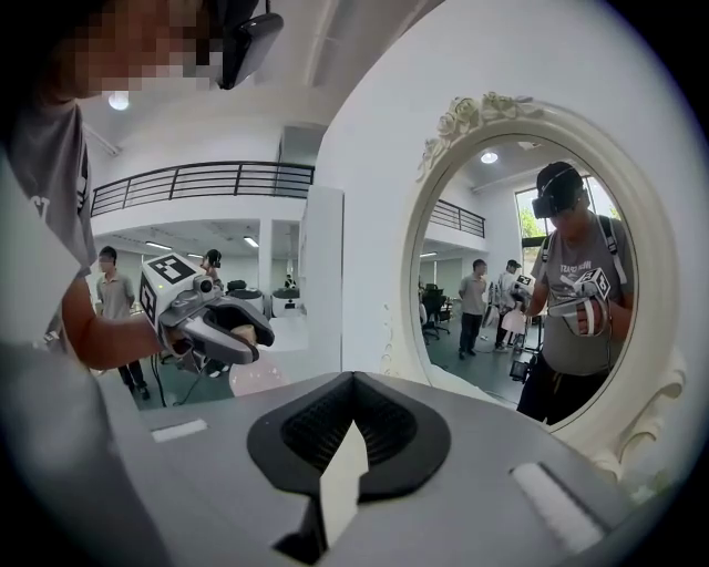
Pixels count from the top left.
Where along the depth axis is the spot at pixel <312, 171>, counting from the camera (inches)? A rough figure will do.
145in
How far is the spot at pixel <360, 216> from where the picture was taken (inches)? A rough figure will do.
35in
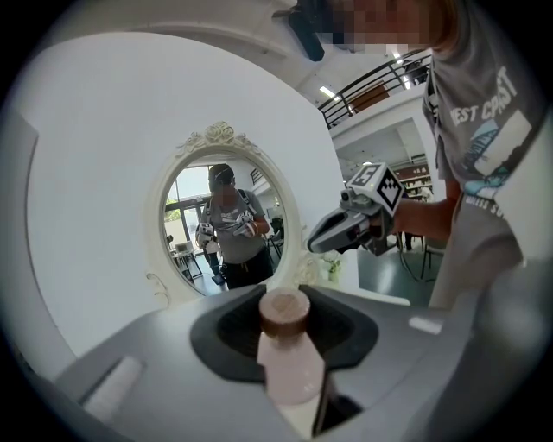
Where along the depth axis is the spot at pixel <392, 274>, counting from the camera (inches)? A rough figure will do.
70in
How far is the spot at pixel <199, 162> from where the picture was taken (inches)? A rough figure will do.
15in
